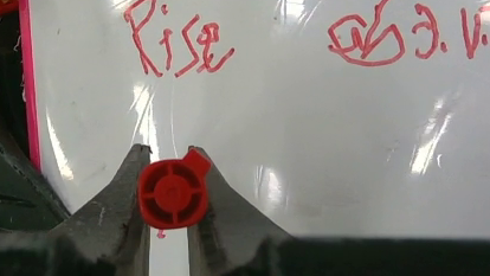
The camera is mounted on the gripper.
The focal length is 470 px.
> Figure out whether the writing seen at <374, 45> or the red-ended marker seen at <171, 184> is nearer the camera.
The red-ended marker
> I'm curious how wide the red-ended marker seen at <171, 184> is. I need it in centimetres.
~1.4 cm
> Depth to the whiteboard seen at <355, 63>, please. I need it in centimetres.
~22.3 cm
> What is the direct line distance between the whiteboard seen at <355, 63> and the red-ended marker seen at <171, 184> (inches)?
~6.2 in
